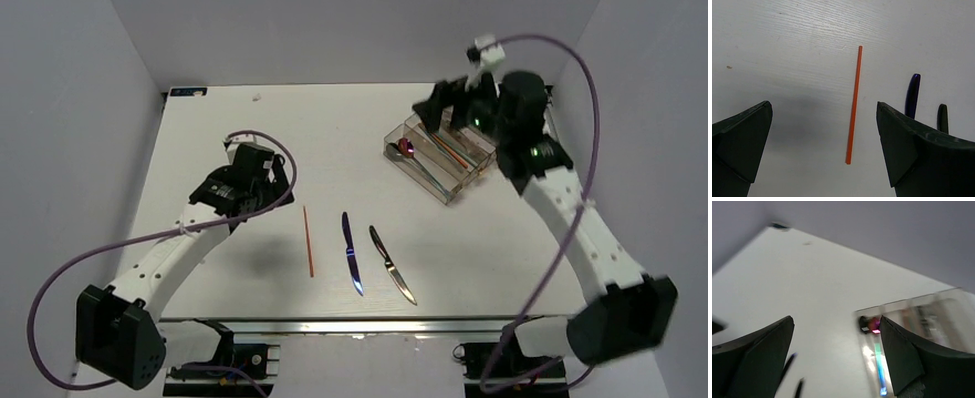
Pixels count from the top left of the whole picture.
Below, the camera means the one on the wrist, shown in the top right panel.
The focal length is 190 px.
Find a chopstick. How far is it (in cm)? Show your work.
Position in the image: (854, 104)
Opposite edges: (848, 164), (860, 46)
Size in pixels = √((860 − 848)² + (164 − 46)²) = 119 px
True size ≈ 18.9 cm
Depth = focal length × true size ÷ size in pixels = 190 × 18.9 ÷ 119 = 30.2 cm
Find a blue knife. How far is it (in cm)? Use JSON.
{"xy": [912, 94], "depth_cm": 30.2}
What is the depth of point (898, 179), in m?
0.100
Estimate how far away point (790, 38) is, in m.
0.263
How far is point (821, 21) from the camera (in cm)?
26.5
